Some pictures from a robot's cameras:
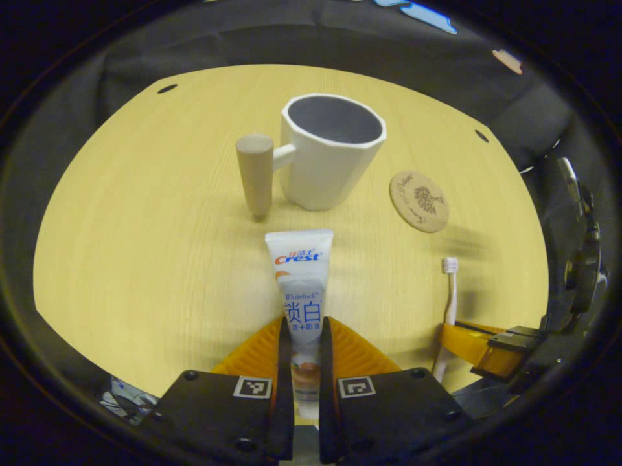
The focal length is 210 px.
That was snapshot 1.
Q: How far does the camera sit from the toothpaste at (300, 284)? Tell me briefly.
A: Approximately 4.4 in.
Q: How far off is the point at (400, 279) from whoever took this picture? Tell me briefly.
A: About 7.1 in from the camera.
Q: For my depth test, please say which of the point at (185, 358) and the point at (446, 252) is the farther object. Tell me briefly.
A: The point at (446, 252), I'd say.
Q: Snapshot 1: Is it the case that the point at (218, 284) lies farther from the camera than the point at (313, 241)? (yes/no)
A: yes
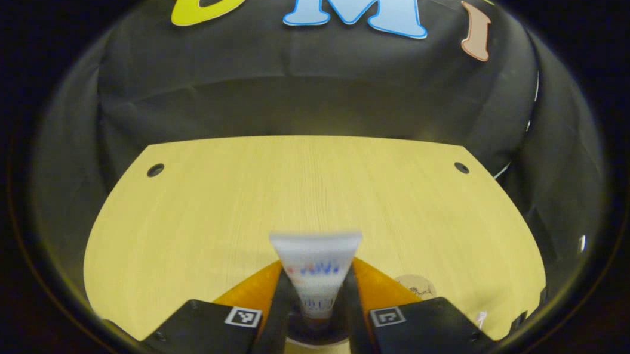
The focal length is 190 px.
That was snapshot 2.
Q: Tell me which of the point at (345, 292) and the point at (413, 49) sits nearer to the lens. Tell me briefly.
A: Should be the point at (345, 292).
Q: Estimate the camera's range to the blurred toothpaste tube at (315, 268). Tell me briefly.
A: It's roughly 4.2 in from the lens.
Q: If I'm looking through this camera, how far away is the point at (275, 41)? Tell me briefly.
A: It's 15.6 in away.
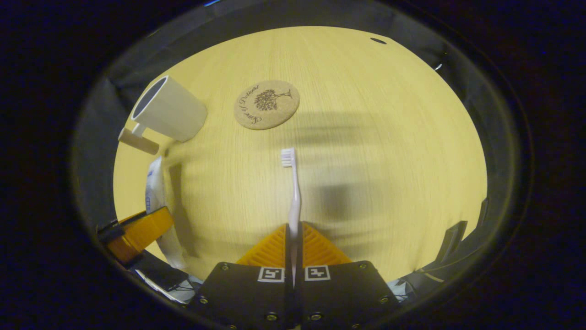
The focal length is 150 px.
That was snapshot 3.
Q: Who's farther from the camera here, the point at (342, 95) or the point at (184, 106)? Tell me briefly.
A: I'd go with the point at (342, 95).
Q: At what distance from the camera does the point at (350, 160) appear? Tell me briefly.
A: About 6.3 in.
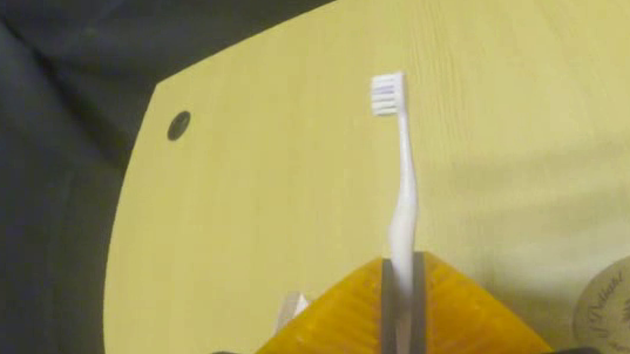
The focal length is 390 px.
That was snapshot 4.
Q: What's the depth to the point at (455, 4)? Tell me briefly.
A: That's 14.6 in.
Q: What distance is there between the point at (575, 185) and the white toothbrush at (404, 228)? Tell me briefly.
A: Somewhere around 6.5 in.
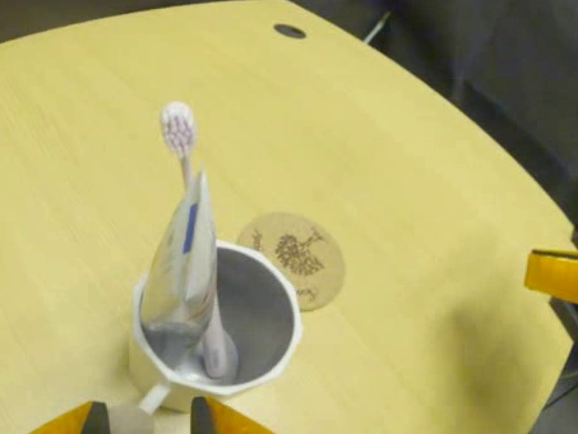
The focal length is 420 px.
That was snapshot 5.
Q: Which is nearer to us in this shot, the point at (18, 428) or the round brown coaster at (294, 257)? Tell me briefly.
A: The nearer one is the point at (18, 428).
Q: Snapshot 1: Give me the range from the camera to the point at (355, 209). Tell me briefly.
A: The depth is 8.0 in.
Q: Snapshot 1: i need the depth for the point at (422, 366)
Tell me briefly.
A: Depth: 5.9 in.
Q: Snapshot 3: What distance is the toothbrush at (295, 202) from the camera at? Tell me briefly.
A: Roughly 6.3 in from the viewpoint.
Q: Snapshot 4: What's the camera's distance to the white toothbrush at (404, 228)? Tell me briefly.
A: 6.1 in from the camera.
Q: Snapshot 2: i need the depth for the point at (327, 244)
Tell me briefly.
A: Close to 4.3 in.
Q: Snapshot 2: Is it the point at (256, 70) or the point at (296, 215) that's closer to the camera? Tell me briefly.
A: Looks like the point at (296, 215).
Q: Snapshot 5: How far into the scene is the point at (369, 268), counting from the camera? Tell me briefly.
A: About 11.5 in from the camera.
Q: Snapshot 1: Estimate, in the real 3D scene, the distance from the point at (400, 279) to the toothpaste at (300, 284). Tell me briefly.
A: It's about 4.6 in.
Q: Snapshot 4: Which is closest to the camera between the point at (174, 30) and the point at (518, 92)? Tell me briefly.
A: The point at (518, 92).
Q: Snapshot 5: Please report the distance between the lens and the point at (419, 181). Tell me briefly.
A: Maybe 15.1 in.
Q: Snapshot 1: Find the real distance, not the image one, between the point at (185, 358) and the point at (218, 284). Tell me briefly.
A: Around 3.6 in, point to point.
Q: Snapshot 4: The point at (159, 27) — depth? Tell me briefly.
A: I'd say 25.0 in.
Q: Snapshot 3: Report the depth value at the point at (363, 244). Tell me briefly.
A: 5.8 in, roughly.
